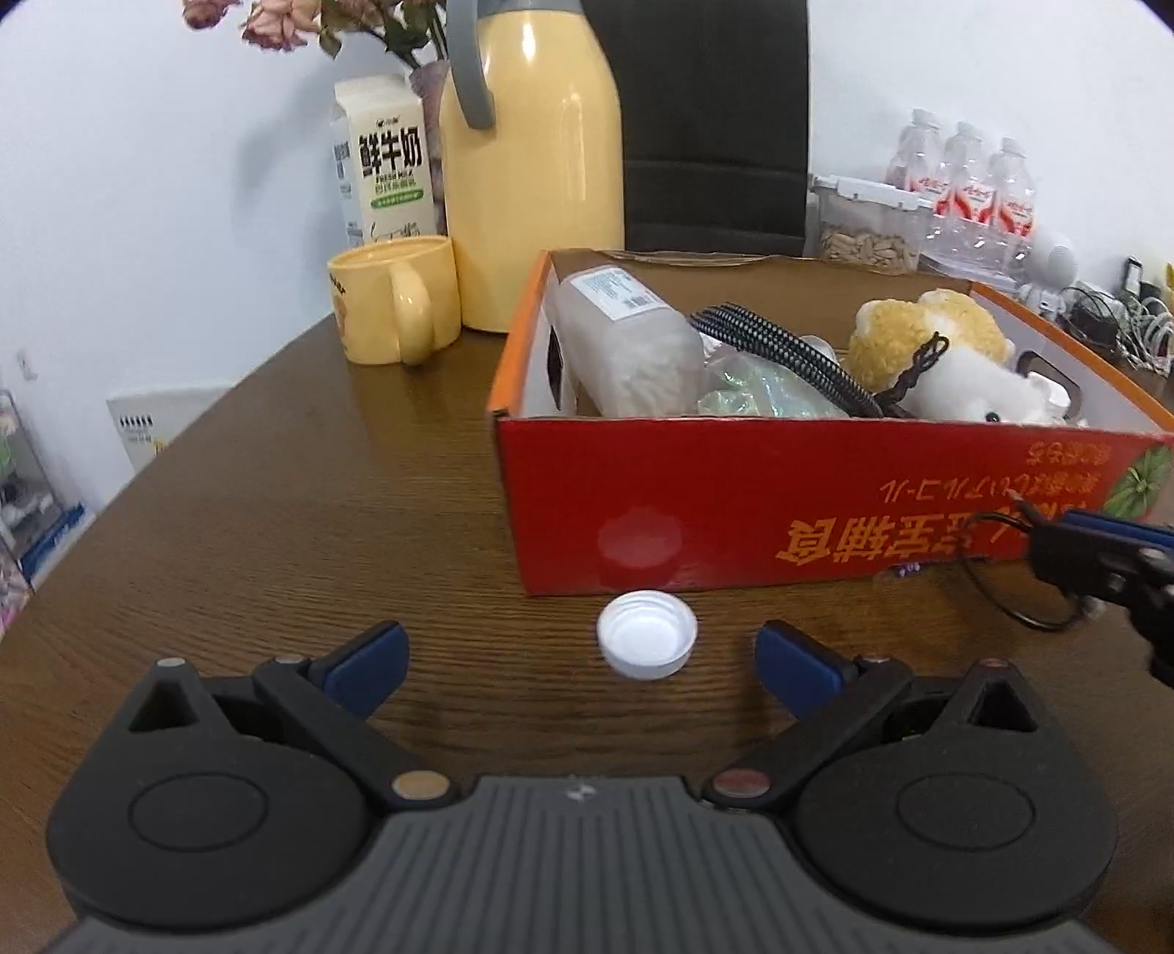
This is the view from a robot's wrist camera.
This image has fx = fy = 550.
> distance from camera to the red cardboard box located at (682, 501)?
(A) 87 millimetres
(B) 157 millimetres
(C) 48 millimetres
B
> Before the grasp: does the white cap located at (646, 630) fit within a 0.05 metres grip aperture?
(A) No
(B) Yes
B
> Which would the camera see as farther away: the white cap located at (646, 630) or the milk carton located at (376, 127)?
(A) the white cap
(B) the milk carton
B
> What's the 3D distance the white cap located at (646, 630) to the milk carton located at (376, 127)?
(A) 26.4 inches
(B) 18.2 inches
B
